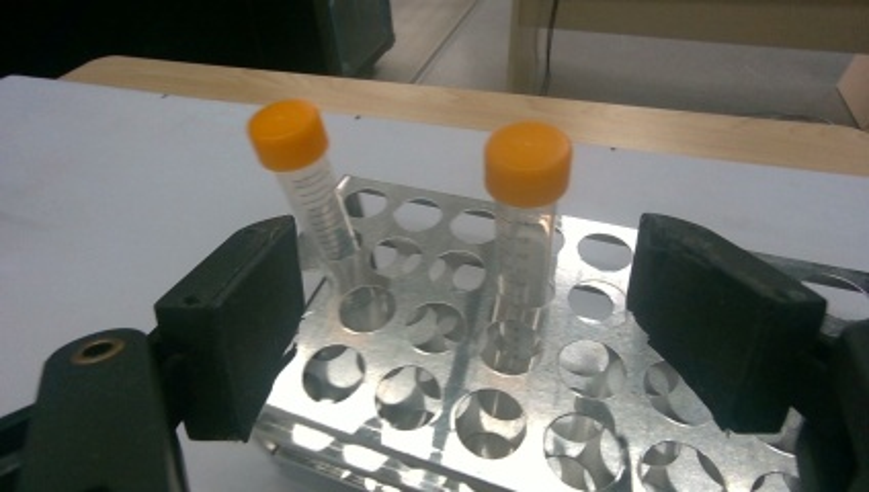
- Dragging a cursor across the photo from the right edge to the left edge, which would it pass first, the orange cap at (529, 148) or the orange-capped tube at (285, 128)?
- the orange cap
- If this camera image were flipped horizontally twice, which side of the orange-capped tube would the orange cap at (529, 148) be on: right or left?
- right
